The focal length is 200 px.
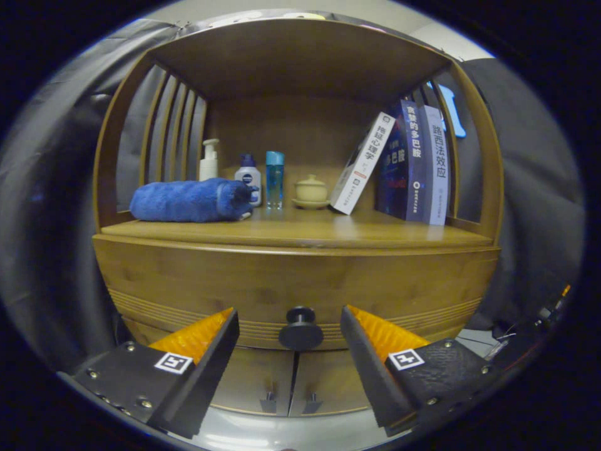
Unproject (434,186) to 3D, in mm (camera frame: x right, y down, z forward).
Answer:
(222, -75, 281)

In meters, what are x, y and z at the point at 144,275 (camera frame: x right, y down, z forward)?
(-0.168, 0.061, 0.168)

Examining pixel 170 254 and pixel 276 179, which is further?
pixel 276 179

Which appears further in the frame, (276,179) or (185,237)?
(276,179)

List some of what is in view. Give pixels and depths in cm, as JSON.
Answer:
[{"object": "rolled blue towel", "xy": [190, 200], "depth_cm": 22.5}, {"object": "drawer", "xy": [236, 284], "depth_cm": 17.1}, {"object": "small lidded pot", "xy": [311, 190], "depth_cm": 40.7}, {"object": "wooden cabinet", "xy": [298, 275], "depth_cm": 17.1}]

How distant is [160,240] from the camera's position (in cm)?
17.4

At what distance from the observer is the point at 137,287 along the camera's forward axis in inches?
6.71

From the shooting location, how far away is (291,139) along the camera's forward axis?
485 mm

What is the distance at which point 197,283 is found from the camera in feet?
0.558

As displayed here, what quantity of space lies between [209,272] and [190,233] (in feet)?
0.172

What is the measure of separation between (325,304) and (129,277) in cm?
22.2

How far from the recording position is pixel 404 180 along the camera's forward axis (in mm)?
325

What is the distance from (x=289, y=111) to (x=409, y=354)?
1.914ft

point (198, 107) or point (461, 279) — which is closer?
point (461, 279)

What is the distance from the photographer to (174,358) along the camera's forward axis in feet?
0.194

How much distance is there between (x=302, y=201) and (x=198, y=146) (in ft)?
1.034

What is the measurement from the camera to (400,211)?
343 millimetres

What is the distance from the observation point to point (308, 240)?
0.592 feet
